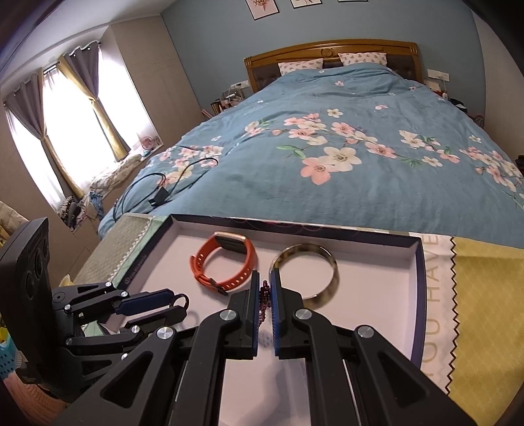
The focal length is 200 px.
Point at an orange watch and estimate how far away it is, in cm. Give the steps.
Position in the image: (237, 243)
Endpoints: (202, 284), (247, 238)
Size in the image = √((247 − 202)² + (284 − 238)²) = 64 px
Actual size ≈ 6.3 cm
Depth = focal length × actual size ÷ size in the image = 200 × 6.3 ÷ 64 = 19.7 cm
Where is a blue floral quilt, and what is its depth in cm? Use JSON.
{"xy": [353, 145], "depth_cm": 43.7}
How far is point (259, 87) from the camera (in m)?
1.828
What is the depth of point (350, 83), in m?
1.081
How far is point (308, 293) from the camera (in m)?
0.164
